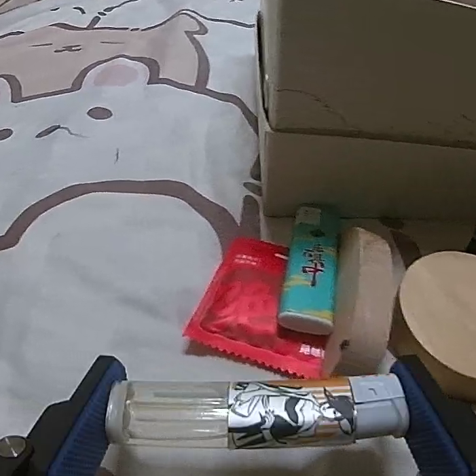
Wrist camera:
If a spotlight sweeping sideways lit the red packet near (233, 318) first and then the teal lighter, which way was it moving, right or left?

right

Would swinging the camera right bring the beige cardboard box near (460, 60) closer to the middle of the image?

yes

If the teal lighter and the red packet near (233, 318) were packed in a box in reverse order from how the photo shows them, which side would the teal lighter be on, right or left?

left

